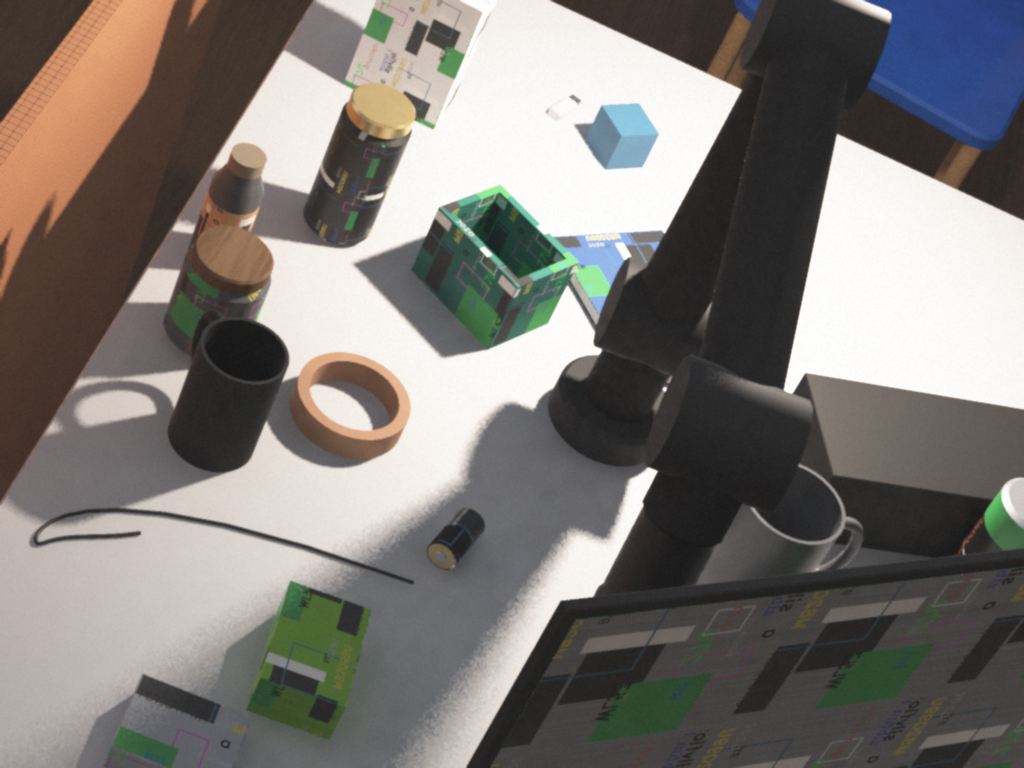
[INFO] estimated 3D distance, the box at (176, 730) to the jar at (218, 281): 39cm
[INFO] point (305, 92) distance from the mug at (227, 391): 51cm
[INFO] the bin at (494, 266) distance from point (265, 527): 33cm
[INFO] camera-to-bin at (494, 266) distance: 209cm
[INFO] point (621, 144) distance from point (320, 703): 78cm
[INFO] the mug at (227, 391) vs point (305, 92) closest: the mug at (227, 391)
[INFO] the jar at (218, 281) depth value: 194cm
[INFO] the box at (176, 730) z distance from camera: 171cm
